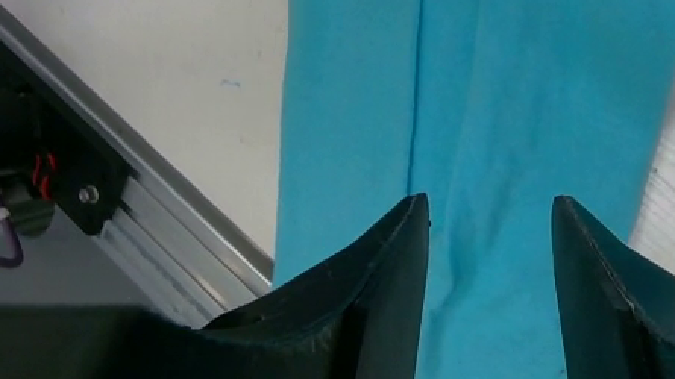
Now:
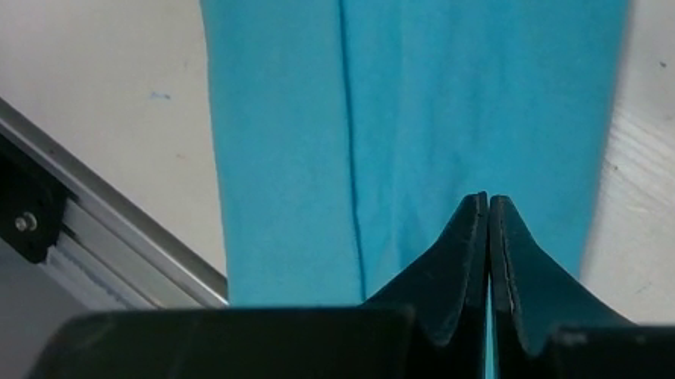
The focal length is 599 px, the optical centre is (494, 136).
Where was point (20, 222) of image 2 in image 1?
[83, 194]
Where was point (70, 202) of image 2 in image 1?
[131, 179]
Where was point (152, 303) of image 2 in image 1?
[197, 283]
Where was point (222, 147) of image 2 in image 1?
[284, 134]
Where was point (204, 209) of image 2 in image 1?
[259, 192]
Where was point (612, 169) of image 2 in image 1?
[652, 171]
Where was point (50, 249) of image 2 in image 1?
[106, 223]
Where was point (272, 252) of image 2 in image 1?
[320, 236]
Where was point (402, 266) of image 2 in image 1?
[445, 254]
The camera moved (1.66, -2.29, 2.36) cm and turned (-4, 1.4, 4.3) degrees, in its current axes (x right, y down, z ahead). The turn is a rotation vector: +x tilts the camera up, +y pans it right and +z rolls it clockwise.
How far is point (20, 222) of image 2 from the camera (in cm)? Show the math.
Match in image 1: (83, 194)
Lens distortion: too large to triangulate
Estimated depth ~ 40.4 cm
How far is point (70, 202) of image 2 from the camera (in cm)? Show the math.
Match in image 1: (131, 179)
Lens distortion: too large to triangulate
Estimated depth ~ 39.7 cm
